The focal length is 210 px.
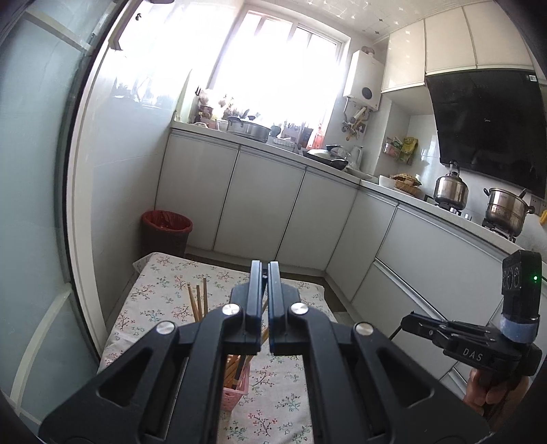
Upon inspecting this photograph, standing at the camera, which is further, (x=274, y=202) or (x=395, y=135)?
(x=395, y=135)

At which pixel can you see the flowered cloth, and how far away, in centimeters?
[164, 294], 47.8 centimeters

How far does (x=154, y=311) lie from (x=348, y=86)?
78.56 inches

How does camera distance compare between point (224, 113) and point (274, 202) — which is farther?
point (224, 113)

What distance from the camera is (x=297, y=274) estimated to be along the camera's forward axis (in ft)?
4.671

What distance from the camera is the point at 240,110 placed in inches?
61.39

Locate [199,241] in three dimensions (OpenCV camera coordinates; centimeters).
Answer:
(-38.5, 15.6, 121.3)

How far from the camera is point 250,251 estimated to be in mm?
1292

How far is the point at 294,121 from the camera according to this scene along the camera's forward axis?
1677 millimetres

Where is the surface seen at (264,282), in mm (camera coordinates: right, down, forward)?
(1, 38, 115)

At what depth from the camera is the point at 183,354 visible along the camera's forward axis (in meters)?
0.063

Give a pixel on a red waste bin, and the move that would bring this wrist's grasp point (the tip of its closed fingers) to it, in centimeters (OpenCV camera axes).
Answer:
(167,232), offset (-42.5, 4.2, 72.3)

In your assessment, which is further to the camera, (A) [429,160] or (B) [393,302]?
(A) [429,160]

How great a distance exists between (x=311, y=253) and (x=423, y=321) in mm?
1259

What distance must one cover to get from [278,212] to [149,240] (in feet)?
2.394

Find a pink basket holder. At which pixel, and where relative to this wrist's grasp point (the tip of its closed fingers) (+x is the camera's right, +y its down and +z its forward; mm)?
(237, 392), offset (-37, 216, 85)

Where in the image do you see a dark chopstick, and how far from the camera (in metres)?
(239, 371), 0.262 metres

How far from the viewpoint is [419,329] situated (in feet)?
0.458

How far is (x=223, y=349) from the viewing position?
0.065 meters

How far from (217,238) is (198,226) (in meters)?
0.138

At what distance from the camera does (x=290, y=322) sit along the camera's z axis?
76 millimetres
